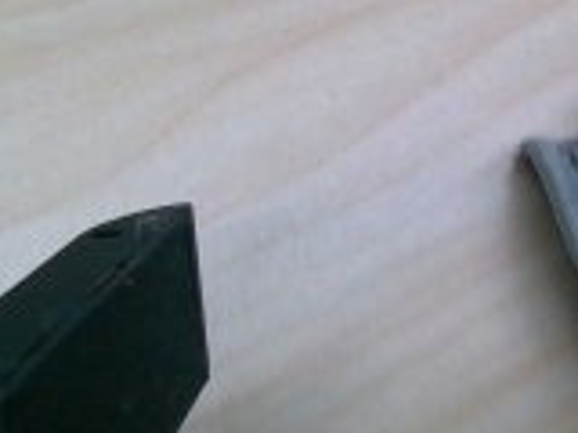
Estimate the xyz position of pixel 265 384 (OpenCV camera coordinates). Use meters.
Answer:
(-0.003, 0.025, 0.122)

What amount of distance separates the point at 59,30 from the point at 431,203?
74 millimetres

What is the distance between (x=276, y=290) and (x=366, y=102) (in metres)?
0.039

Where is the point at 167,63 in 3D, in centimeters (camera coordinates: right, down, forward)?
(-2.1, -2.8, 14.9)

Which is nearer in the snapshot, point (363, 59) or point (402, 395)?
point (402, 395)

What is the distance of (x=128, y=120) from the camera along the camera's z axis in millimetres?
143

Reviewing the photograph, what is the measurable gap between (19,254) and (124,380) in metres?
0.058

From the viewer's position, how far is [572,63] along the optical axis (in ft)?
0.484

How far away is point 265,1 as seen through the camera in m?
0.155

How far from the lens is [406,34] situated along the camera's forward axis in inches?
5.96

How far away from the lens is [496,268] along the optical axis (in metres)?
0.129

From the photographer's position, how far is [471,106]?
14.4 centimetres

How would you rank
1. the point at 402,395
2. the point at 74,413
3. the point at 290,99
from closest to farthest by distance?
the point at 74,413 < the point at 402,395 < the point at 290,99

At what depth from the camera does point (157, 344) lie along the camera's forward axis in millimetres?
87

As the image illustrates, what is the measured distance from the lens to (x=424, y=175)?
0.137 meters

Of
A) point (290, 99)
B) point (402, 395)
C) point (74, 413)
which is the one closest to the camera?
point (74, 413)

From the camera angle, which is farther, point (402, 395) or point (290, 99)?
point (290, 99)

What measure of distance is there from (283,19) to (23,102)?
4.7 centimetres

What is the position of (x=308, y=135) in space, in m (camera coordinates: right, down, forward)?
(0.004, -0.014, 0.141)

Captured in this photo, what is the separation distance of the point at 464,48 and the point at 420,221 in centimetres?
3.9

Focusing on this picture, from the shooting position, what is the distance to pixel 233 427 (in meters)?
0.120
